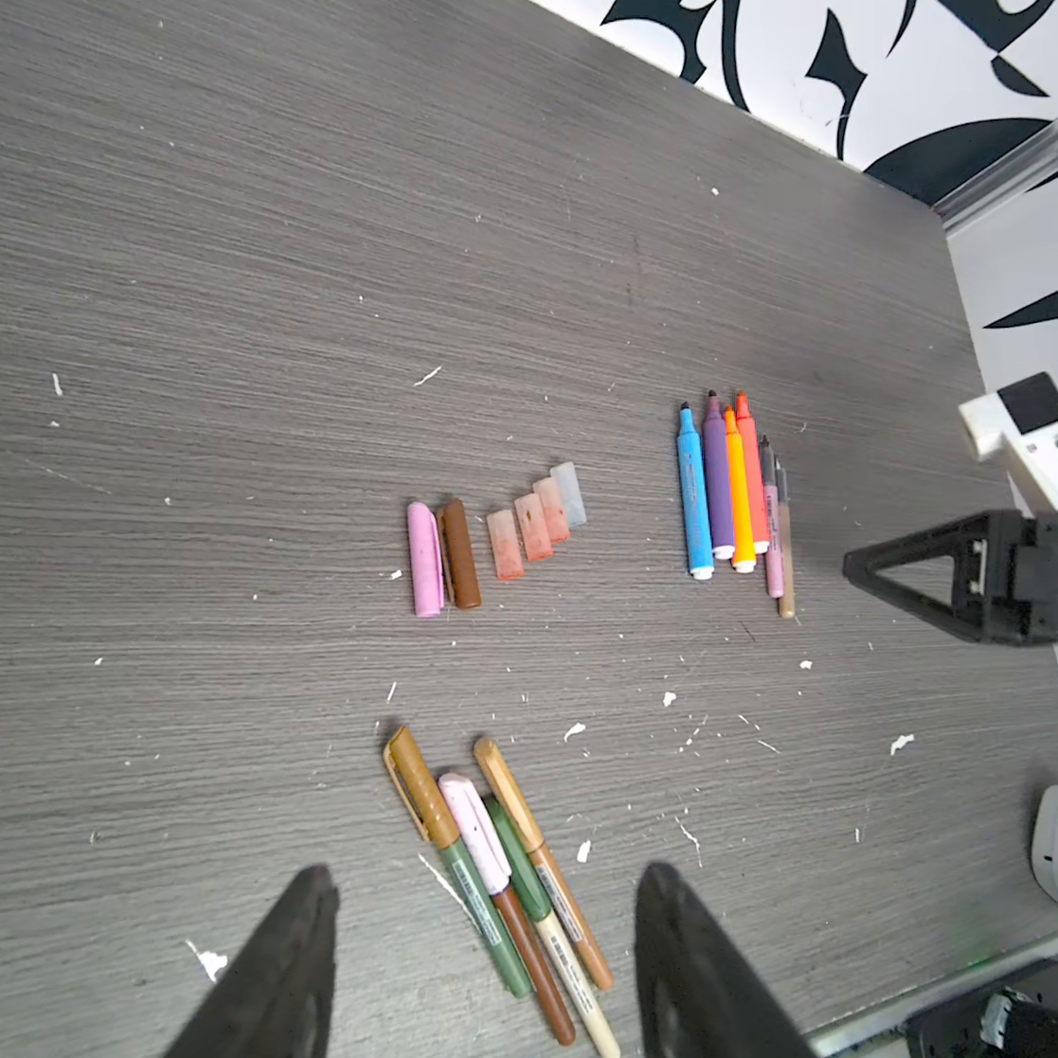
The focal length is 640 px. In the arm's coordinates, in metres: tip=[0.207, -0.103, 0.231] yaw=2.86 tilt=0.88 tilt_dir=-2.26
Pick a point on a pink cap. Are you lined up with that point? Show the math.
Pink cap: at (423, 530)
Going straight down, the gripper lands at: (258, 814)
Offset right in the image ≈ 0.071 m
Offset up in the image ≈ 0.132 m
Image right, in the arm's axes = (cos(yaw), sin(yaw)) = (cos(2.86), sin(2.86)) = (-0.961, 0.278)
Image up, in the arm's axes = (-sin(yaw), cos(yaw)) = (-0.278, -0.961)
Move = offset right * image right + offset up * image up = 0.071 * (-0.961, 0.278) + 0.132 * (-0.278, -0.961) = (-0.105, -0.107) m
Target = tip + move = (0.207, -0.103) + (-0.105, -0.107) = (0.102, -0.210) m
Distance to move = sqrt((-0.105)^2 + (-0.107)^2) = 0.150 m
Lined up (within 0.02 m)? 0.150 >= 0.02, so no
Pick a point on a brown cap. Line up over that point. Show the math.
Brown cap: at (404, 763)
Going straight down, the gripper lands at: (258, 814)
Offset right in the image ≈ 0.066 m
Offset up in the image ≈ 0.020 m
Image right, in the arm's axes = (cos(yaw), sin(yaw)) = (cos(2.86), sin(2.86)) = (-0.961, 0.278)
Image up, in the arm's axes = (-sin(yaw), cos(yaw)) = (-0.278, -0.961)
Move = offset right * image right + offset up * image up = 0.066 * (-0.961, 0.278) + 0.020 * (-0.278, -0.961) = (-0.069, -0.001) m
Target = tip + move = (0.207, -0.103) + (-0.069, -0.001) = (0.138, -0.104) m
Distance to move = sqrt((-0.069)^2 + (-0.001)^2) = 0.069 m
Lined up to begin with (within 0.02 m)? 0.069 >= 0.02, so no
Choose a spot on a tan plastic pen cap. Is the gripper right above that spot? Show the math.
Tan plastic pen cap: at (487, 751)
Going straight down, the gripper lands at: (258, 814)
Offset right in the image ≈ 0.110 m
Offset up in the image ≈ 0.025 m
Image right, in the arm's axes = (cos(yaw), sin(yaw)) = (cos(2.86), sin(2.86)) = (-0.961, 0.278)
Image up, in the arm's axes = (-sin(yaw), cos(yaw)) = (-0.278, -0.961)
Move = offset right * image right + offset up * image up = 0.110 * (-0.961, 0.278) + 0.025 * (-0.278, -0.961) = (-0.113, 0.007) m
Target = tip + move = (0.207, -0.103) + (-0.113, 0.007) = (0.094, -0.096) m
Distance to move = sqrt((-0.113)^2 + 0.007^2) = 0.113 m
Lined up (within 0.02 m)? 0.113 >= 0.02, so no
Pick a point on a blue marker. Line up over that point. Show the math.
Blue marker: at (701, 562)
Going straight down, the gripper lands at: (258, 814)
Offset right in the image ≈ 0.273 m
Offset up in the image ≈ 0.140 m
Image right, in the arm's axes = (cos(yaw), sin(yaw)) = (cos(2.86), sin(2.86)) = (-0.961, 0.278)
Image up, in the arm's axes = (-sin(yaw), cos(yaw)) = (-0.278, -0.961)
Move = offset right * image right + offset up * image up = 0.273 * (-0.961, 0.278) + 0.140 * (-0.278, -0.961) = (-0.301, -0.059) m
Target = tip + move = (0.207, -0.103) + (-0.301, -0.059) = (-0.094, -0.162) m
Distance to move = sqrt((-0.301)^2 + (-0.059)^2) = 0.307 m
Lined up to begin with (within 0.02 m)? 0.307 >= 0.02, so no
